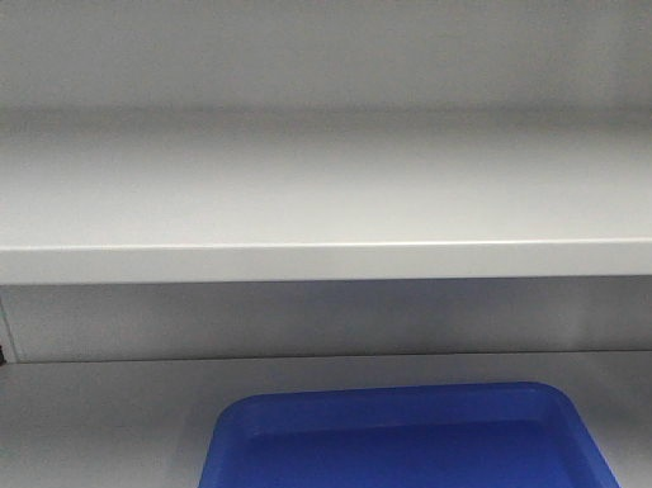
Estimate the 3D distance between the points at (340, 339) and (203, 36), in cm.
34.8
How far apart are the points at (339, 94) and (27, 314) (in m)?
0.424
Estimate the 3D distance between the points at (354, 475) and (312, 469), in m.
0.038
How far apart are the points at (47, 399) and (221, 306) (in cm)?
19.9
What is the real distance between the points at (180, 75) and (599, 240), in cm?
47.4
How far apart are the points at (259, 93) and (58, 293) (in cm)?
31.8
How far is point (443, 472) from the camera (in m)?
0.549
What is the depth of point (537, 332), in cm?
73.8
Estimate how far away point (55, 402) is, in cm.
64.6
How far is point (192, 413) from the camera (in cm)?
63.1
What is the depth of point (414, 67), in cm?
60.8
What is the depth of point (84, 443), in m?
0.590
